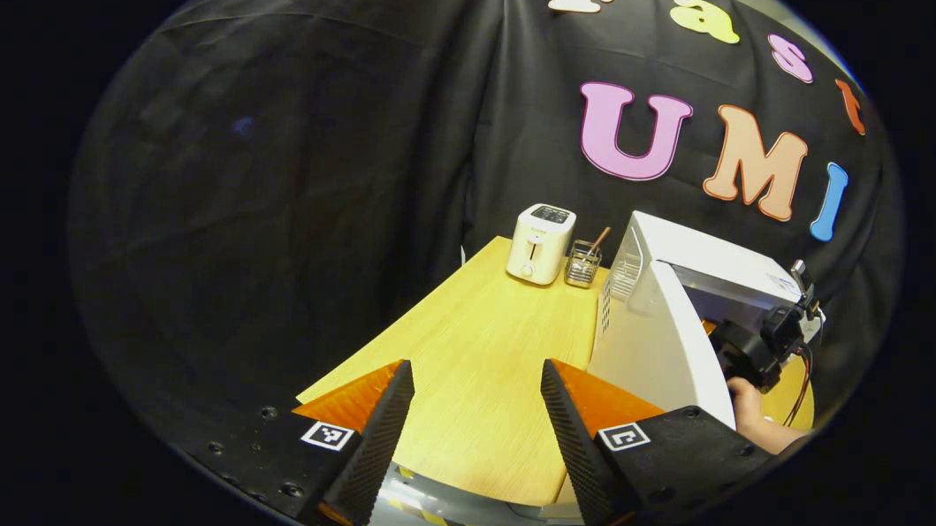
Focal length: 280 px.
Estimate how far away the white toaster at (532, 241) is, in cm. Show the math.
Actual size ≈ 12.5 cm
Endpoints: (513, 236), (565, 250)
Size in pixels = √((565 − 513)² + (250 − 236)²) = 54 px
Distance from the camera = focal length × actual size / size in pixels = 280 × 12.5 / 54 = 64.8 cm
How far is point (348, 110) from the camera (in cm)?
43.6
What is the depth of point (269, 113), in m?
0.298
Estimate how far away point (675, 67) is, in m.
0.508
